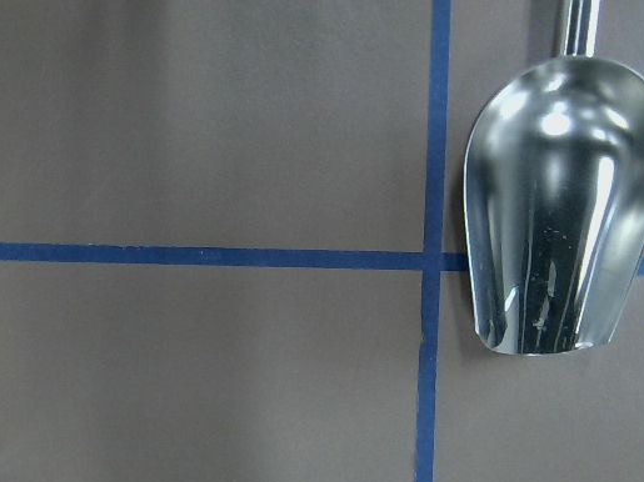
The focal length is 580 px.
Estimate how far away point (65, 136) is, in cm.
31.7
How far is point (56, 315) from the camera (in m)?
0.321
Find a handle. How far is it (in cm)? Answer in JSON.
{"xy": [569, 44], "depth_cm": 27.1}
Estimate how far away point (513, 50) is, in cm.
31.0
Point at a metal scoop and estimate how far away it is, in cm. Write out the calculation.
Position in the image: (569, 155)
Endpoints: (514, 352), (594, 58)
Span in the image = sqrt((594 - 514)**2 + (352 - 58)**2) = 305 px
Physical span ~ 14.6 cm
Distance from the camera = focal length * physical span / span in the image = 580 * 14.6 / 305 = 27.8 cm
